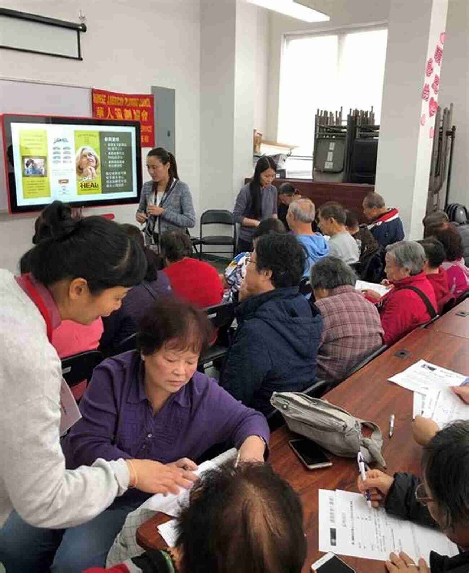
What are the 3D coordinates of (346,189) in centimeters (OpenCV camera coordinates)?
(128, -111, 581)

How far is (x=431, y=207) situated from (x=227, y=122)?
2649 millimetres

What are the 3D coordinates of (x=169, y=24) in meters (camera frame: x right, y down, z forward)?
(-0.73, -2.93, 5.67)

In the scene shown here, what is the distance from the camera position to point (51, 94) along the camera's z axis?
15.0 feet

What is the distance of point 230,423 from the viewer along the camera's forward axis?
1.43 m

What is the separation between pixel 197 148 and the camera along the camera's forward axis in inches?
252

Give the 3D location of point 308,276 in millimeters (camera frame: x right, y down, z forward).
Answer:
(448, -60, 3047)

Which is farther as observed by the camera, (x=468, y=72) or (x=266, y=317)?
(x=468, y=72)

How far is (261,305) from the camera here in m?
1.88

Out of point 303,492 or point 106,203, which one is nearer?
point 303,492

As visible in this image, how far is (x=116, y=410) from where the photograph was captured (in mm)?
1349

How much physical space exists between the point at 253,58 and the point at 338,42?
5.47 ft

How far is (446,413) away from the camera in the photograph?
5.45 ft

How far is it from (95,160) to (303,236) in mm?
2390

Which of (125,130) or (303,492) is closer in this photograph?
(303,492)

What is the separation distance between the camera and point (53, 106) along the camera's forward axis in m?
4.60

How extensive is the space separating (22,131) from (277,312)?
3296 mm

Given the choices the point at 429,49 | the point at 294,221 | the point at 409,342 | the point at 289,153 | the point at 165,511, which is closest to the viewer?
the point at 165,511

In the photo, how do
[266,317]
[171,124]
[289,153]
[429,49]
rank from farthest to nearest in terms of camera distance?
[289,153]
[171,124]
[429,49]
[266,317]

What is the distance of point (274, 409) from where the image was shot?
5.74 feet

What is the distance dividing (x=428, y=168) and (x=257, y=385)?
4.49 m

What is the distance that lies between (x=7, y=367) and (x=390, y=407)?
1275 millimetres

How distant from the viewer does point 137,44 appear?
5.35 metres
